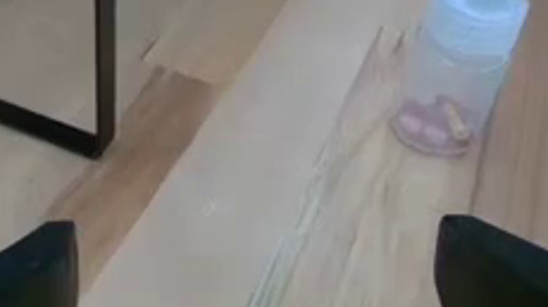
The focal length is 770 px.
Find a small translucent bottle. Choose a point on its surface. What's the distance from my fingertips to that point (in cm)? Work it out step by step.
Where the fingertips would meet: pixel (257, 255), depth ≈ 11.0 cm
Small translucent bottle: pixel (477, 5), depth ≈ 25.8 cm
Forward = object depth - fingertip depth = 25.8 - 11.0 = 14.8 cm
Right of the fingertips ≈ 8.7 cm
Down from the fingertips ≈ -5.8 cm
Straight-line distance = √(forward² + right² + down²) = √(14.8² + 8.7² + (-5.8)²) = 18.1 cm
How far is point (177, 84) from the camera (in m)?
0.31
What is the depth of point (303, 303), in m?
0.23
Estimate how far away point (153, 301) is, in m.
0.23
